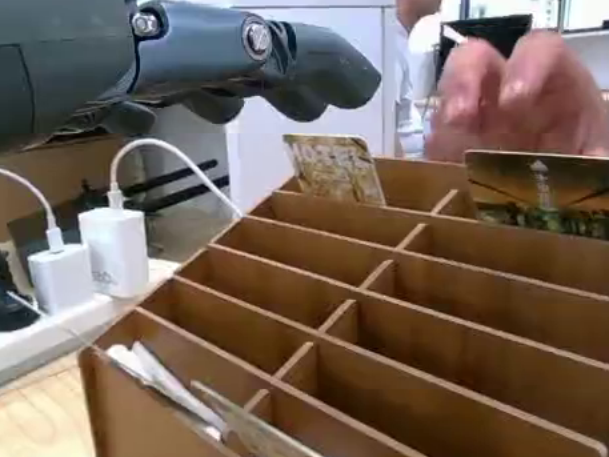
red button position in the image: not in the image
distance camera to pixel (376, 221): 275 millimeters
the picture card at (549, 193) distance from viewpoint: 214 millimeters
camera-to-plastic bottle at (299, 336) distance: can't see any plastic bottle
